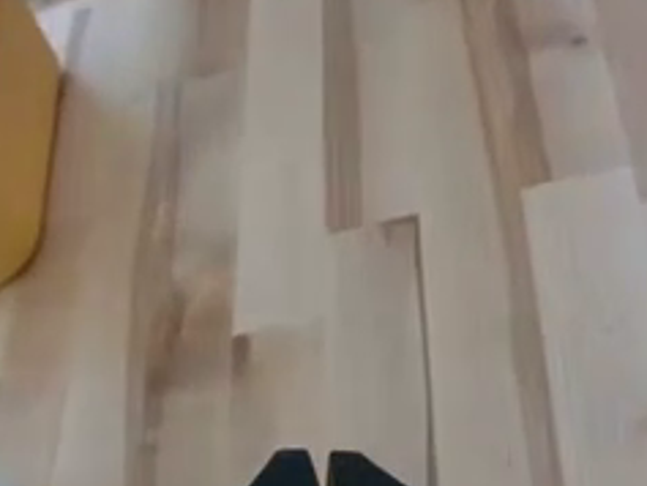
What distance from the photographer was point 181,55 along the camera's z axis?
1.714 ft

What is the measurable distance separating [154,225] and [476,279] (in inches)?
6.82

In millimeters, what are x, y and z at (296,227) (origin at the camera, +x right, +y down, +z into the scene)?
(-14, -6, 417)

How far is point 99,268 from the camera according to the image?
45.1 centimetres

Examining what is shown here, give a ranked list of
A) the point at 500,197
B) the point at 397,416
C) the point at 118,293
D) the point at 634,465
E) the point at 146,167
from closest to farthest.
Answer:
1. the point at 634,465
2. the point at 397,416
3. the point at 500,197
4. the point at 118,293
5. the point at 146,167

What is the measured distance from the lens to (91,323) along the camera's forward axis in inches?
16.94

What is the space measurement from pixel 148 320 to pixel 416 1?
0.700 ft

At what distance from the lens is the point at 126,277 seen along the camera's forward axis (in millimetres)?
440

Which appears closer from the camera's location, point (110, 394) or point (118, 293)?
point (110, 394)

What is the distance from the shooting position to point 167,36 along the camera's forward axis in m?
0.537

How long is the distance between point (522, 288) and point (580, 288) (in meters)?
0.021

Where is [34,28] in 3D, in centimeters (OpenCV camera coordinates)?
(-17.3, -12.6, 52.4)

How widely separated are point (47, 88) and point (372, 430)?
1.000 ft

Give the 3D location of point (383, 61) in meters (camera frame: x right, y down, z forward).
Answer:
(0.028, -0.089, 0.457)

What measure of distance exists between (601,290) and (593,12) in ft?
0.481

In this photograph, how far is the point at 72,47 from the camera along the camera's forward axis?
56.8cm

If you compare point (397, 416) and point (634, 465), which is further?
point (397, 416)

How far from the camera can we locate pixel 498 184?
390 mm

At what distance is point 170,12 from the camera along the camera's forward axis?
550 millimetres

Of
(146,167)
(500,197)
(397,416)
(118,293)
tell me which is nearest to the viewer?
(397,416)

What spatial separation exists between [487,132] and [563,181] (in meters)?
0.046

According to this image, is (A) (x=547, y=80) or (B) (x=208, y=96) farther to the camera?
(B) (x=208, y=96)

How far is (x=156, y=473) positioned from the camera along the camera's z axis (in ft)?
1.209
